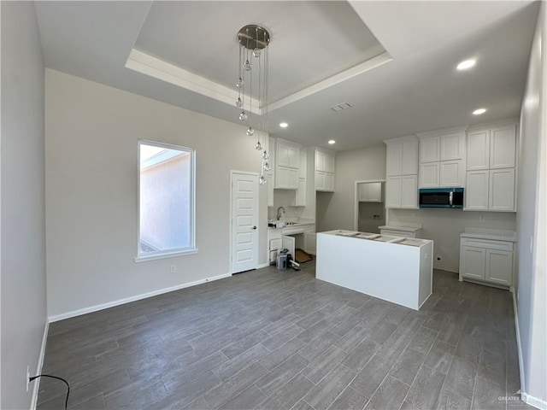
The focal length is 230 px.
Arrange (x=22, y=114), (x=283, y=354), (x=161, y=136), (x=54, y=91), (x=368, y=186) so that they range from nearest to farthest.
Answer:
(x=22, y=114) → (x=283, y=354) → (x=54, y=91) → (x=161, y=136) → (x=368, y=186)

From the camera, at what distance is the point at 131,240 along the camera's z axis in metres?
3.29

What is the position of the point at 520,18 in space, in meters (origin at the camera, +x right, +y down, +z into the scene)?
(2.05, -1.55, 1.88)

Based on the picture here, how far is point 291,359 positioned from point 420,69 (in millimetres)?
3419

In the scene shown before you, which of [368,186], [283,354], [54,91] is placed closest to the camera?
[283,354]

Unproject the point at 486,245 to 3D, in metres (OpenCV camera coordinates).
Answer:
(3.83, 0.73, 4.06)

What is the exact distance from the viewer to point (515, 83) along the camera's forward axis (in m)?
2.89

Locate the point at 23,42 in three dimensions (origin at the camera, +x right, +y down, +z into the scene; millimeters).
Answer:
(-1693, -1102, 1531)

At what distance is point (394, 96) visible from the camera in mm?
3242

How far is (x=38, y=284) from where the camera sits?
207 cm

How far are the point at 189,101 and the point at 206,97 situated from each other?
322 mm

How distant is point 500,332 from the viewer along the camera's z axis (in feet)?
8.60

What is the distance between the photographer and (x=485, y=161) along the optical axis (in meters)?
4.29

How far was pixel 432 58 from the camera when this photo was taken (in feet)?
7.89

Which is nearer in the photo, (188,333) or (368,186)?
(188,333)

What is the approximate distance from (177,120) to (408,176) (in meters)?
4.97

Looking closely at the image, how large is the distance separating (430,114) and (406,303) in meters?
3.16

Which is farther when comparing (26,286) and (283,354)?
(283,354)

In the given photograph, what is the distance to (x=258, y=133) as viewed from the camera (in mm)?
4914

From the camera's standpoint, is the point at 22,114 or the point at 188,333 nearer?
the point at 22,114

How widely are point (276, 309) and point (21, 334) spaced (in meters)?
2.43

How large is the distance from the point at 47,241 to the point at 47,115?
1.49 m

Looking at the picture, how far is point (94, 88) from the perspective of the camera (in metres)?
2.99
